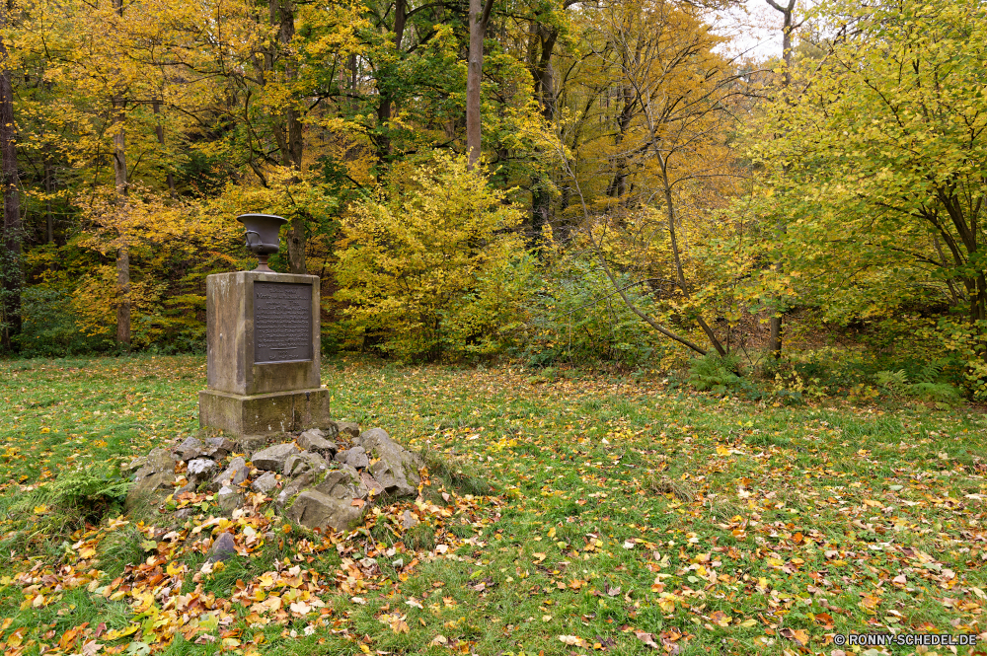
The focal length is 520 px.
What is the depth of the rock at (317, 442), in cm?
488.3
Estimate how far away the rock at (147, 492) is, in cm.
409.4
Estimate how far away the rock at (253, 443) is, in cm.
496.1
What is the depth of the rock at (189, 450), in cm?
459.2
